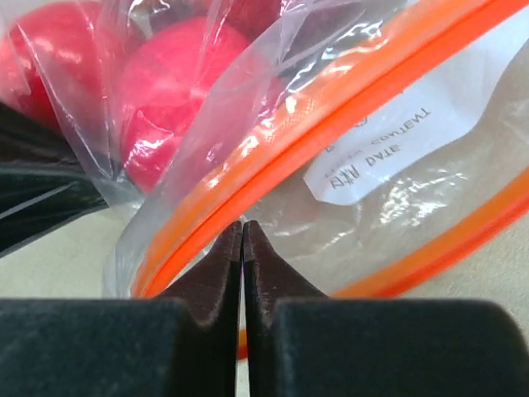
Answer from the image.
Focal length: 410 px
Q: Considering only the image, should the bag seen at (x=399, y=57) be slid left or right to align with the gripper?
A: left
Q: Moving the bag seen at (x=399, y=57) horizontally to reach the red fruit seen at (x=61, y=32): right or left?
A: left
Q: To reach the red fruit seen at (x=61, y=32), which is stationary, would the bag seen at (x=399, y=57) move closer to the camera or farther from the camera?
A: farther
